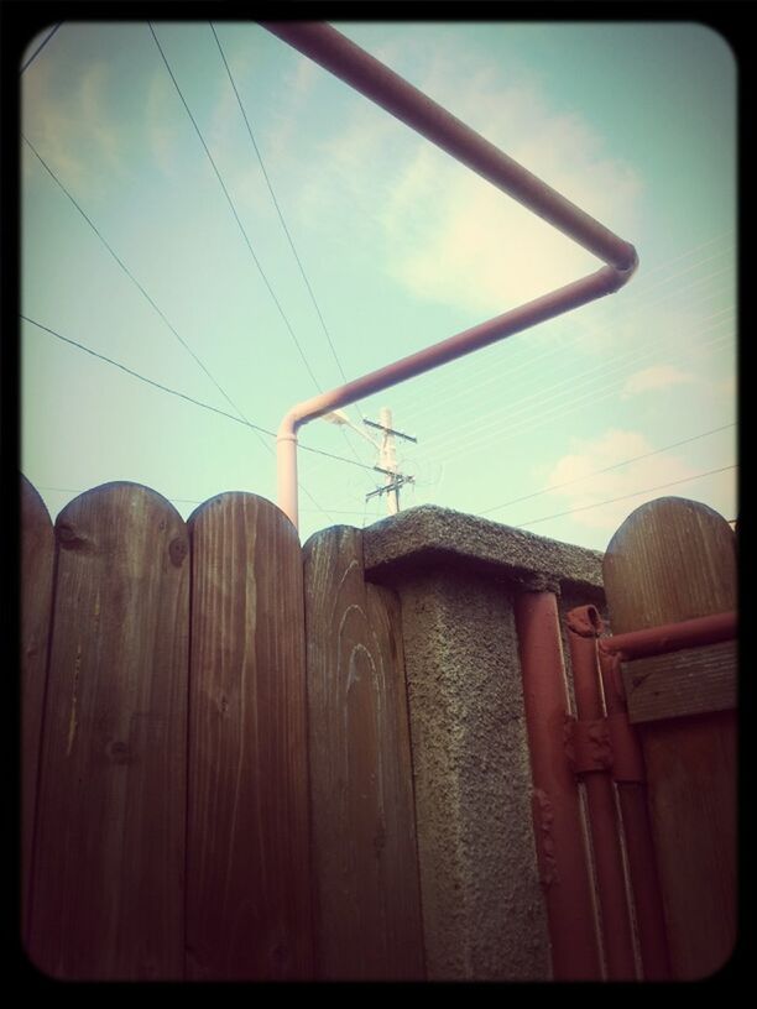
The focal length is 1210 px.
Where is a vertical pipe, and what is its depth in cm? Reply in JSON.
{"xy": [555, 791], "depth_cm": 163.2}
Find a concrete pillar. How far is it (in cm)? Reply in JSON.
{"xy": [471, 728], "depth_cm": 162.3}
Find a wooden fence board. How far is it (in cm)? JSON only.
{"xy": [115, 743], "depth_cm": 136.8}
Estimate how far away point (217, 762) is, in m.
1.44
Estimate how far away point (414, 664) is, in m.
1.68
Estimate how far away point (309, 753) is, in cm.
153.7
